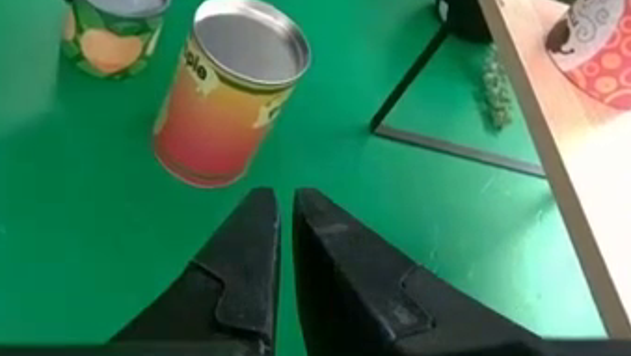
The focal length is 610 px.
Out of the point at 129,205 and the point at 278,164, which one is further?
the point at 278,164

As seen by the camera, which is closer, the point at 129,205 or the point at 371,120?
the point at 129,205

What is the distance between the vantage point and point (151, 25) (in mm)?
376

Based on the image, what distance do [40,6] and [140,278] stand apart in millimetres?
221

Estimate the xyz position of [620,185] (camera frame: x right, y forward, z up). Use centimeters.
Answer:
(13.9, 29.9, -0.3)

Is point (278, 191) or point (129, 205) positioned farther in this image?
point (278, 191)

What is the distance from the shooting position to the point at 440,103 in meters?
0.539

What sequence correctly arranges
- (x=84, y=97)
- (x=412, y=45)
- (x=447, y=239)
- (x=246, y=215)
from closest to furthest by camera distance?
(x=246, y=215) → (x=84, y=97) → (x=447, y=239) → (x=412, y=45)

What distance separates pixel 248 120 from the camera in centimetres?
33.1

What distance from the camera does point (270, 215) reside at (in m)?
0.094

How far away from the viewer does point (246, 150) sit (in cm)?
35.8

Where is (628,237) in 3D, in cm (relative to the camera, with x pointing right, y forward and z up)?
(13.0, 27.4, -2.4)

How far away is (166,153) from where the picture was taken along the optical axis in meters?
0.363

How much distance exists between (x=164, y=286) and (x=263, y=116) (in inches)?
4.15

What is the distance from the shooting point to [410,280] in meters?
0.075

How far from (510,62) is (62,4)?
1.002 feet

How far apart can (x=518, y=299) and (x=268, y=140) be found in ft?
0.646

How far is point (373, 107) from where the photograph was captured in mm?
496

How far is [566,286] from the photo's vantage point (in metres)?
0.460

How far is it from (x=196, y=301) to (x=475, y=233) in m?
0.404

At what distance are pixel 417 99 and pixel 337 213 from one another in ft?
1.458

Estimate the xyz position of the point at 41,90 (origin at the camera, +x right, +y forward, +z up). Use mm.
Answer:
(-173, 362, 55)

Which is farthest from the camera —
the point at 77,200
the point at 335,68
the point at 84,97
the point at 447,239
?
the point at 335,68
